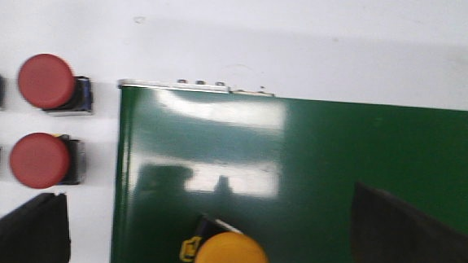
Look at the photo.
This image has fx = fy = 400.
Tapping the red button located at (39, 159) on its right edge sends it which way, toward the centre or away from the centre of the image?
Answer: away from the centre
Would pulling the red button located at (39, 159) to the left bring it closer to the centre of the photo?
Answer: no
